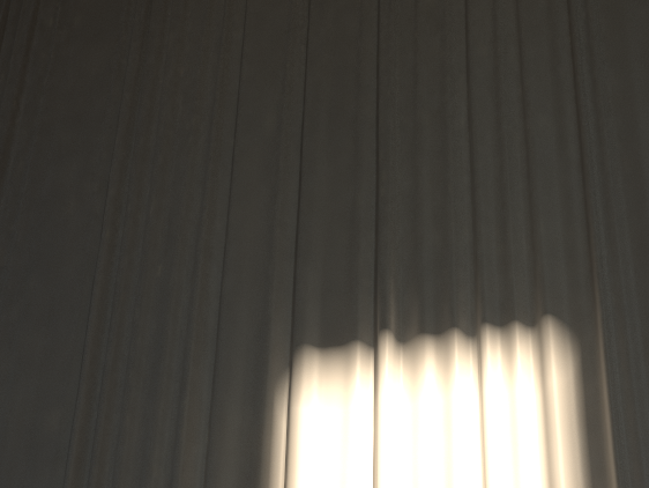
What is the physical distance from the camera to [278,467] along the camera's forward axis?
6.27m

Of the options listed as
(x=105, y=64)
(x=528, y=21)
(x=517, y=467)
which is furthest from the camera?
(x=105, y=64)

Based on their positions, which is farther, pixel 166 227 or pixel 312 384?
pixel 166 227

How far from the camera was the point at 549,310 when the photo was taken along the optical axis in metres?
6.17

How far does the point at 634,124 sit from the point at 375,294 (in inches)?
79.1

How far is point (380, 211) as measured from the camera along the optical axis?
6959 mm

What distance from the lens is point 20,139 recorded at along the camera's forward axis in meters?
8.59

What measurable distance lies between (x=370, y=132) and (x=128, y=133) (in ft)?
6.53

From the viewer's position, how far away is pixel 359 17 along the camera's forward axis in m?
8.07

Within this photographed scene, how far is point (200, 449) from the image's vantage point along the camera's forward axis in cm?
654

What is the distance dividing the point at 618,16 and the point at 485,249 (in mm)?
1987

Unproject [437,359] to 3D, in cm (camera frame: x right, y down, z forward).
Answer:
(70, 71, 628)

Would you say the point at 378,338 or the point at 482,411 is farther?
the point at 378,338

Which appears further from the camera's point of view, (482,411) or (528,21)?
(528,21)

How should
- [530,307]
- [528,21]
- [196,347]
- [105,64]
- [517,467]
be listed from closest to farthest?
[517,467], [530,307], [196,347], [528,21], [105,64]

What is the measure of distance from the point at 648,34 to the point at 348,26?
224 cm

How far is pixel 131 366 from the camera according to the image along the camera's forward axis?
6.96m

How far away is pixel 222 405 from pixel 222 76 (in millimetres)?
2815

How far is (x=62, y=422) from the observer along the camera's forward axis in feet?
22.8

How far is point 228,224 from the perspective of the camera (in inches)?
291

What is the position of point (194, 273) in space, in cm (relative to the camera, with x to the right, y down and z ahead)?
(-90, 21, 721)

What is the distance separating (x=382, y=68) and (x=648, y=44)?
186 centimetres

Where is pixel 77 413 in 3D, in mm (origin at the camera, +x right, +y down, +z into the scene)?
(-1663, 1139, 6855)
